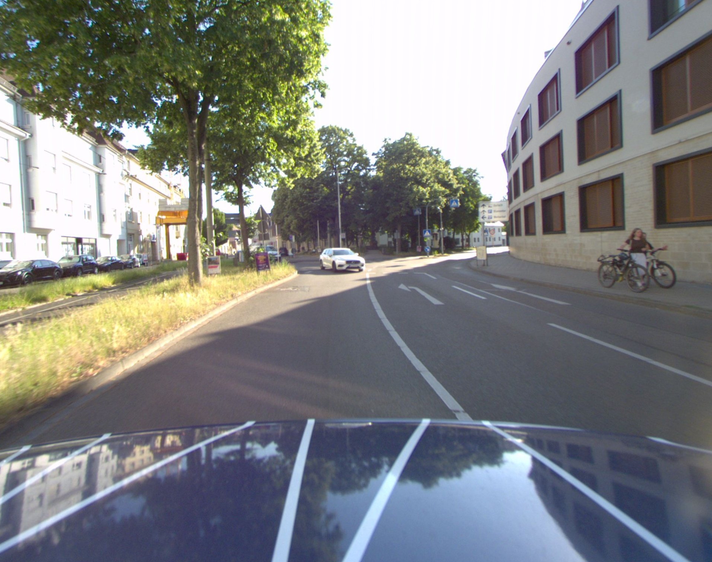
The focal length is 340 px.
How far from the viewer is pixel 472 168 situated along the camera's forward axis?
2735 inches

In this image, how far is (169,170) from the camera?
17.2 m

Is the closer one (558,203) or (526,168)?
(558,203)

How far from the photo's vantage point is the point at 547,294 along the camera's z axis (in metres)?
11.8

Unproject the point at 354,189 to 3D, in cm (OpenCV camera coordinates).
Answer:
(-48, -1145, 4155)

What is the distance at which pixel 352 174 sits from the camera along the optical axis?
41.3 metres

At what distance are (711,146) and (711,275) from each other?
11.2ft

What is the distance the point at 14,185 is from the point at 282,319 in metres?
26.8

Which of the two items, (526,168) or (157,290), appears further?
(526,168)

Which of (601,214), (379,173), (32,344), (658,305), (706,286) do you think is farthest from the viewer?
(379,173)

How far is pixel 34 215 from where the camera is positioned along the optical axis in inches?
865

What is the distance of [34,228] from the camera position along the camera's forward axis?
22.6m

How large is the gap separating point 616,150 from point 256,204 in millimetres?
17462

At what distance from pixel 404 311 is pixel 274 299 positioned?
13.8 feet

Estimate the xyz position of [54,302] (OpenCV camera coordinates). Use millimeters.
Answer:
(-10554, 778, 10642)

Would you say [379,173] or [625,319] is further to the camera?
[379,173]

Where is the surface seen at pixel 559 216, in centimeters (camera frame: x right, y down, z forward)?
(1040, -350, 1922)

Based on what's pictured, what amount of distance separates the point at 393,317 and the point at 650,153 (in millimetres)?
10560

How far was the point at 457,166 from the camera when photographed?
62.4m

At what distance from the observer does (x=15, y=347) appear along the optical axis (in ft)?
15.9

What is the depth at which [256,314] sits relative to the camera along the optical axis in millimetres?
8373

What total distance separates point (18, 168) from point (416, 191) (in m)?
37.5

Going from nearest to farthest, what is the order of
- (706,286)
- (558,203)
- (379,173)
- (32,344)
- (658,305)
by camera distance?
1. (32,344)
2. (658,305)
3. (706,286)
4. (558,203)
5. (379,173)
